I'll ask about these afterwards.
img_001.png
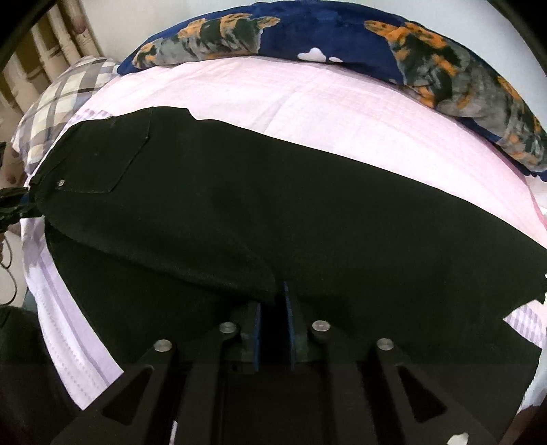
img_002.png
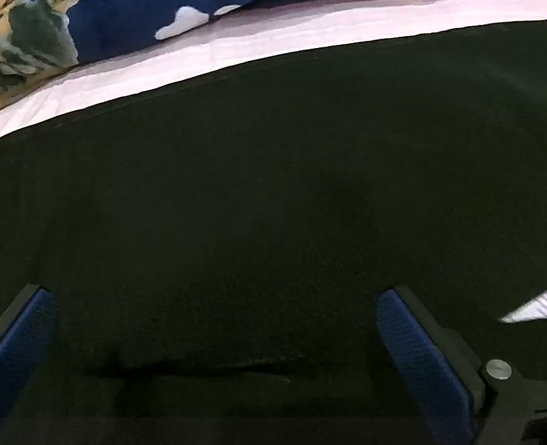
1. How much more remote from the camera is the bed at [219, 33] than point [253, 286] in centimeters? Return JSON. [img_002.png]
{"estimate_cm": 12.4}
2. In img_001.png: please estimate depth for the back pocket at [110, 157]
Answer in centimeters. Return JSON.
{"estimate_cm": 18.4}
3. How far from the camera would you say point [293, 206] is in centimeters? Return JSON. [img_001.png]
{"estimate_cm": 14.3}
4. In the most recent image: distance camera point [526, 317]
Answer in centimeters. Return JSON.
{"estimate_cm": 14.1}
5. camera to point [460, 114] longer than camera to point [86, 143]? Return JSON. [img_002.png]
{"estimate": false}
